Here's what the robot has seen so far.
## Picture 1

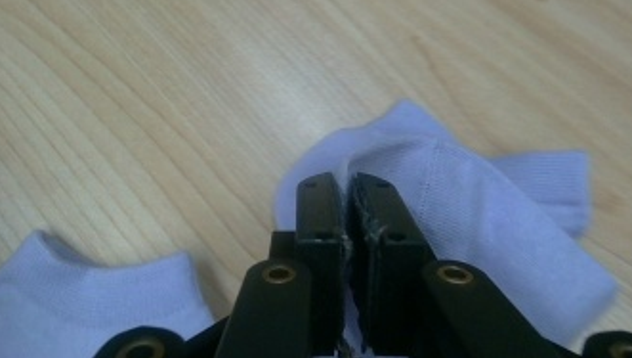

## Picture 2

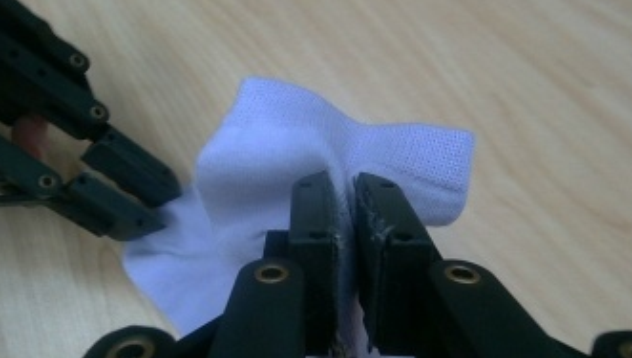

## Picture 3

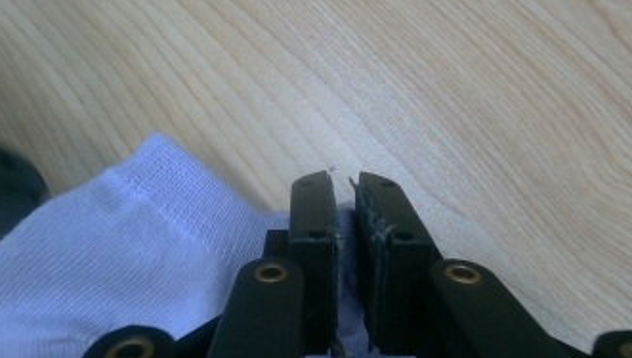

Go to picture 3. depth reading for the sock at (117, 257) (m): 0.091
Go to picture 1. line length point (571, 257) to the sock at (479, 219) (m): 0.026
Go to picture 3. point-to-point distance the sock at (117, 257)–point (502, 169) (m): 0.110
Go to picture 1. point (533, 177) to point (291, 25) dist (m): 0.110
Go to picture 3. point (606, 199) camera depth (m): 0.124
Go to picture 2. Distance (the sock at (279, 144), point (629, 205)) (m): 0.208
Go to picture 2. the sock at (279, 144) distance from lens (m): 0.095
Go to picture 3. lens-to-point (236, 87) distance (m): 0.142
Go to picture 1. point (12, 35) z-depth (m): 0.168
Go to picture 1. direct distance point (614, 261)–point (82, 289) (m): 0.176
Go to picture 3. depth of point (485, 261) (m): 0.116
